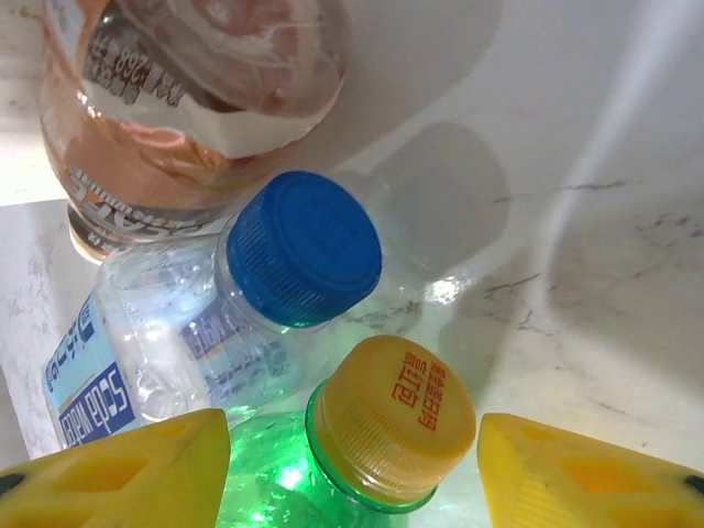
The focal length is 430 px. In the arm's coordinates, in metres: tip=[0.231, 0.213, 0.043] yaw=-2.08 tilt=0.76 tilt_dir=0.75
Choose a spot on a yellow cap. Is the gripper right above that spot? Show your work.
Yellow cap: pixel (391, 418)
Where the gripper would land: (354, 434)
Gap right in the picture ≈ 0.012 m
Gap up in the picture ≈ 0.010 m
Picture right, in the arm's axes = (cos(yaw), sin(yaw)) = (cos(-2.08), sin(-2.08)) = (-0.487, -0.873)
Picture up, in the arm's axes = (-sin(yaw), cos(yaw)) = (0.873, -0.487)
Move = gap right * picture right + gap up * picture up = 0.012 * (-0.487, -0.873) + 0.010 * (0.873, -0.487) = (0.003, -0.015) m
Target = tip + move = (0.231, 0.213) + (0.003, -0.015) = (0.234, 0.198) m
Length of the move = sqrt(0.003^2 + (-0.015)^2) = 0.015 m
Lined up (within 0.02 m)? 0.015 < 0.02, so yes
